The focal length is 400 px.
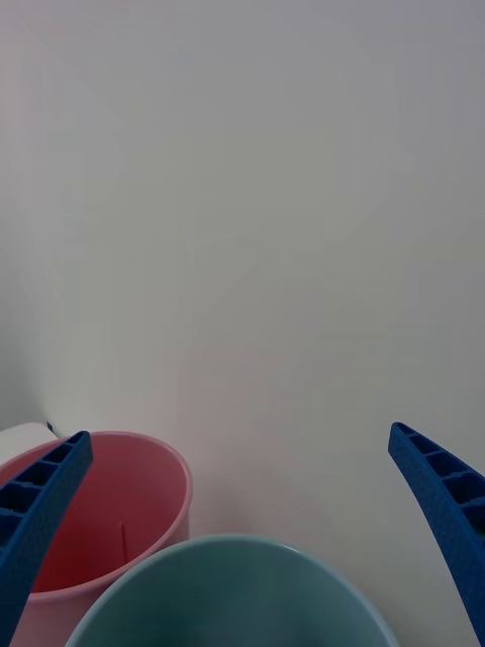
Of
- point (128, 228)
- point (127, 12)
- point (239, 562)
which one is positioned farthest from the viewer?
point (128, 228)

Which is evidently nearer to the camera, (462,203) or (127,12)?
(462,203)

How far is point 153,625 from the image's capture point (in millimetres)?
236

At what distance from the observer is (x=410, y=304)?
246 millimetres

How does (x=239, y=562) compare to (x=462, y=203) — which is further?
(x=239, y=562)

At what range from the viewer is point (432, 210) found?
226 mm

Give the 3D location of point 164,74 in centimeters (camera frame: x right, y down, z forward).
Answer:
(-6.6, -22.4, 34.9)

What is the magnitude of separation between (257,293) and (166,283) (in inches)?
4.98

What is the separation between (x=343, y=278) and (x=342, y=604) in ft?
0.652

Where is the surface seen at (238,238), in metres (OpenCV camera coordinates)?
(0.001, -0.074, 0.335)

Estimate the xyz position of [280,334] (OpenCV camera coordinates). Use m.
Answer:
(0.034, 0.006, 0.326)

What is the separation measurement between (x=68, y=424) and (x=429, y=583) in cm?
60.7

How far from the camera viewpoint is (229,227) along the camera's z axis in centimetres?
34.0

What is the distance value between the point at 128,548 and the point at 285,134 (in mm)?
399

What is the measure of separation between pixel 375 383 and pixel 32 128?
0.546m

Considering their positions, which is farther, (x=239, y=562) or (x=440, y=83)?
(x=239, y=562)

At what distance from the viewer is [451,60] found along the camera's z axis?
0.670ft

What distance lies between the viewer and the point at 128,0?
0.355 m

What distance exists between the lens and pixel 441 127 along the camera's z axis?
0.701 ft

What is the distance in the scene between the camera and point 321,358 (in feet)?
0.991

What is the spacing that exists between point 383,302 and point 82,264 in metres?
0.419

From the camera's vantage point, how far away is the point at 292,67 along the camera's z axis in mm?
266

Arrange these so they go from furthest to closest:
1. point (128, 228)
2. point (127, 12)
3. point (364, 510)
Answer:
point (128, 228) → point (127, 12) → point (364, 510)
